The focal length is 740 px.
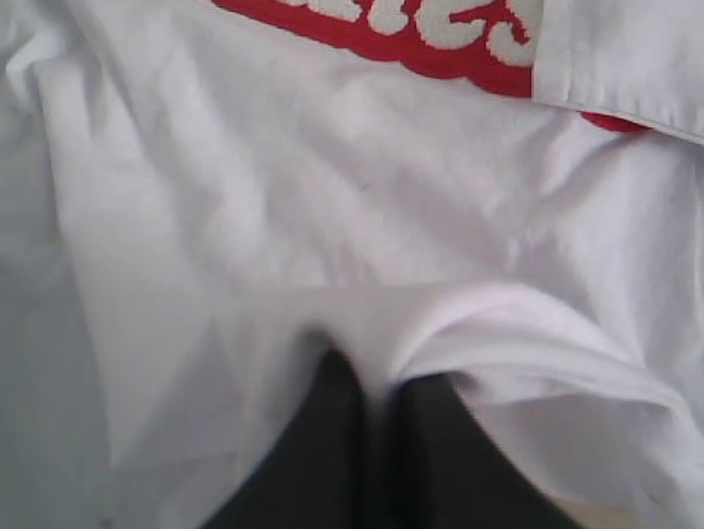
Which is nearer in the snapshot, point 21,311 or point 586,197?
point 586,197

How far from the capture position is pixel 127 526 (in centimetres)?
30.5

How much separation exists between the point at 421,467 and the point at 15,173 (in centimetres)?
32.8

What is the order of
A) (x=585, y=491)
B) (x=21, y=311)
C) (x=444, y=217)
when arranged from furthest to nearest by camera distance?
(x=21, y=311) → (x=444, y=217) → (x=585, y=491)

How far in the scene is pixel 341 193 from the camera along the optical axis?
310 mm

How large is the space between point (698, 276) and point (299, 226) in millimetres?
155

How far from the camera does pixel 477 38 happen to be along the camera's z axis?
302 millimetres

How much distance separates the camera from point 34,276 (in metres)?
0.34

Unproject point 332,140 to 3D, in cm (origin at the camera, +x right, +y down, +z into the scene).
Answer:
(-0.8, -5.3, 31.6)

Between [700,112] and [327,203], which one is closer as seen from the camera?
[700,112]

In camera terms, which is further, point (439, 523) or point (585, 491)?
point (585, 491)

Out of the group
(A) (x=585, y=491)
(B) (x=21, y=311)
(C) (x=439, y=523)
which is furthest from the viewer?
(B) (x=21, y=311)

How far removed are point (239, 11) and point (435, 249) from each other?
15.2cm

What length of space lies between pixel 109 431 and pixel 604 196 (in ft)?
0.71

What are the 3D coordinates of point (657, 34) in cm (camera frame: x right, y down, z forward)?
(11.3, -8.5, 26.8)

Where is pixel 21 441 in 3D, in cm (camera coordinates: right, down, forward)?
(-13.7, 7.3, 32.6)

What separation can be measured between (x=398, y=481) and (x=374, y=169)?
0.710 feet

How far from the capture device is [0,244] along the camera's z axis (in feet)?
1.16

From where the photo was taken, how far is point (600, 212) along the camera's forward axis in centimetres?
27.3

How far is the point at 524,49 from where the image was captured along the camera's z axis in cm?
29.1

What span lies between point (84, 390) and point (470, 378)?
246 mm

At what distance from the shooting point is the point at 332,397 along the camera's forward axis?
0.10 metres

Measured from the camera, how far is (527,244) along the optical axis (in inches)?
11.09
